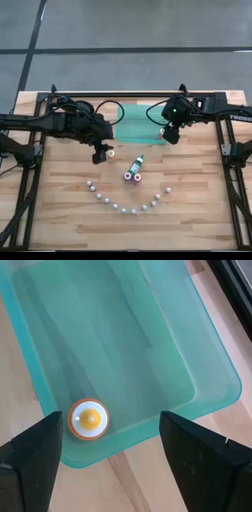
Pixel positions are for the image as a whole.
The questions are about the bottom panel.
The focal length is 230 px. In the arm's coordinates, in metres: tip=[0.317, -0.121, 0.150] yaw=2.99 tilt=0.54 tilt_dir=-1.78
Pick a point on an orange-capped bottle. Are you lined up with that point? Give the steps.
Orange-capped bottle: at (87, 420)
Going straight down, the gripper lands at: (107, 426)
Error right in the picture ≈ -0.015 m
Error up in the picture ≈ 0.005 m
Picture right, in the arm's axes = (cos(yaw), sin(yaw)) = (cos(2.99), sin(2.99)) = (-0.989, 0.151)
Picture up, in the arm's axes = (-sin(yaw), cos(yaw)) = (-0.151, -0.989)
Move = error right * picture right + error up * picture up = -0.015 * (-0.989, 0.151) + 0.005 * (-0.151, -0.989) = (0.014, -0.007) m
Goal = tip + move = (0.317, -0.121) + (0.014, -0.007) = (0.331, -0.128) m
Distance to move = sqrt(0.014^2 + (-0.007)^2) = 0.016 m
Lined up (within 0.02 m)? 0.016 < 0.02, so yes
